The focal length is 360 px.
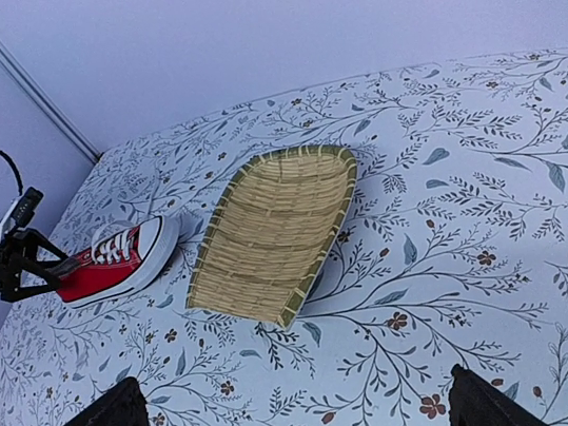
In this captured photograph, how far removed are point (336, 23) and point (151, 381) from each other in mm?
520

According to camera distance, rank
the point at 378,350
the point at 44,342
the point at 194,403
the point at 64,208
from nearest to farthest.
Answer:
the point at 378,350, the point at 194,403, the point at 44,342, the point at 64,208

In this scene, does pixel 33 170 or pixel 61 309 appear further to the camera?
pixel 33 170

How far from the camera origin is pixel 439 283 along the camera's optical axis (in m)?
0.271

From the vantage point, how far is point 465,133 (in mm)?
354

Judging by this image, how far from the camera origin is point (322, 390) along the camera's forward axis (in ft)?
0.855

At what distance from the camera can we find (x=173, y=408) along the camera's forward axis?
1.013ft

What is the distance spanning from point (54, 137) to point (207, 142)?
21.00 inches

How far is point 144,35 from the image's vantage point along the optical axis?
1.868 ft

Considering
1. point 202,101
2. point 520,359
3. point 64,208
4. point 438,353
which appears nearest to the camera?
point 520,359

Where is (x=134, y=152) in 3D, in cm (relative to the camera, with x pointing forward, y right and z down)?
(76.9, -34.3, -13.8)

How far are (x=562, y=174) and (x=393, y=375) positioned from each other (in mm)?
240

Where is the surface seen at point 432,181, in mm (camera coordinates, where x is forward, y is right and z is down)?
(337, 148, -31)

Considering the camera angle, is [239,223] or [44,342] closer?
[239,223]

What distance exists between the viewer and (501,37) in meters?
0.393

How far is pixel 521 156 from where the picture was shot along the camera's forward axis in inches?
11.86

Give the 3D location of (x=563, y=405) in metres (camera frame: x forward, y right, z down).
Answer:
(0.165, 0.186, 0.129)

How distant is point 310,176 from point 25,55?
2.593 feet

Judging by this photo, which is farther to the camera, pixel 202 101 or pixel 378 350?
pixel 202 101

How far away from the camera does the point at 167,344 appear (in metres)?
0.366

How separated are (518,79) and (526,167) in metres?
0.155

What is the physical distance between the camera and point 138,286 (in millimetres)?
436

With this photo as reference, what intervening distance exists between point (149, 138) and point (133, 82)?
0.143 meters
